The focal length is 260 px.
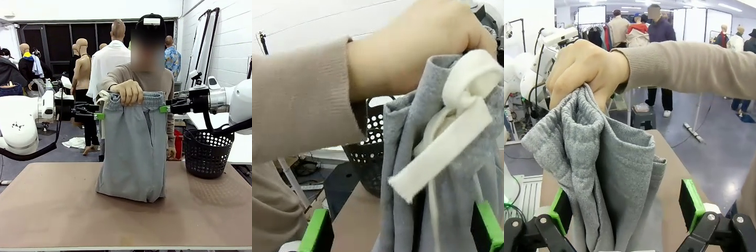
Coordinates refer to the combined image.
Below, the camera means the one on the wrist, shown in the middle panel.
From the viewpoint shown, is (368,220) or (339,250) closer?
(339,250)

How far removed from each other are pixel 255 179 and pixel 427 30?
57.9cm

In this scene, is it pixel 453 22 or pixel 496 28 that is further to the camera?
pixel 496 28

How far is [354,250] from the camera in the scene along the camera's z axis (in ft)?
1.972

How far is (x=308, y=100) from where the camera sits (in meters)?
0.183

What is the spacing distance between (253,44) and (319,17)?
0.806 m

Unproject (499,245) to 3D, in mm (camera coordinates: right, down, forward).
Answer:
(50, 50, 93)

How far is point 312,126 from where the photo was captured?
0.189 metres

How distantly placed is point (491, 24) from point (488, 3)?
0.038m

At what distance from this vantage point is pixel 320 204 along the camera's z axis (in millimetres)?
1850

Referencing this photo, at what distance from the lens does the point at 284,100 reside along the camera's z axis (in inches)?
7.29

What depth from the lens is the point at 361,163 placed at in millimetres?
704

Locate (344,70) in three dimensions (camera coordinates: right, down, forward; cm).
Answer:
(-2.3, -3.8, 17.7)

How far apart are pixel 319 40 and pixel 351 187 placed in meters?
1.171

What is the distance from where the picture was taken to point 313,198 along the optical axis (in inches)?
87.16

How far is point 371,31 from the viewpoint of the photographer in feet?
5.622

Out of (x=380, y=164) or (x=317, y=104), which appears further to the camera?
(x=380, y=164)

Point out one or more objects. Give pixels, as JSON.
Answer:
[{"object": "grey fabric", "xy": [406, 158]}]
